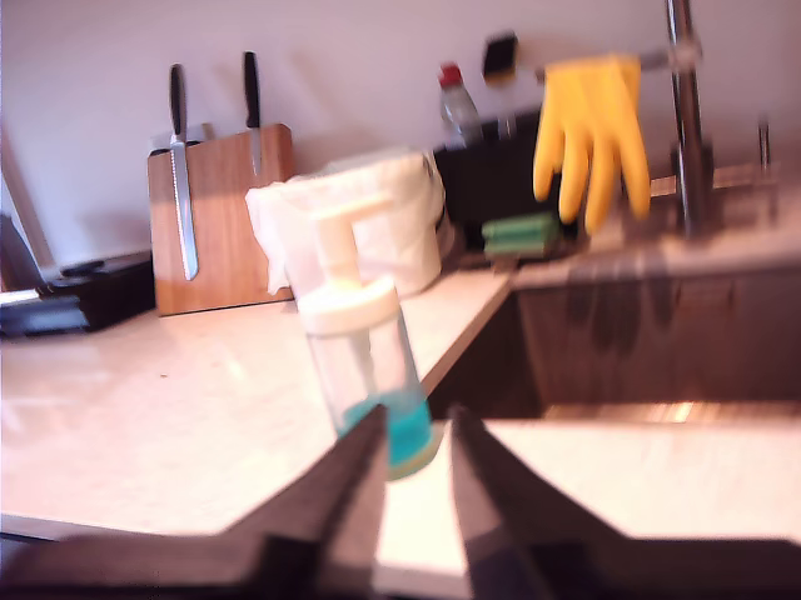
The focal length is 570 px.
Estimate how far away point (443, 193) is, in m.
0.803
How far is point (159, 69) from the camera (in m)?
1.043
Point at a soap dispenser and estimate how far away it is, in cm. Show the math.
Location: (354, 325)
Opposite edges: (311, 350), (406, 333)
Size in the image = √((406 - 311)² + (350 - 333)²) = 97 px
Real size ≈ 5.8 cm
Distance = focal length × real size / size in the image = 570 × 5.8 / 97 = 34.1 cm
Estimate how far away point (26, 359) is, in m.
0.856
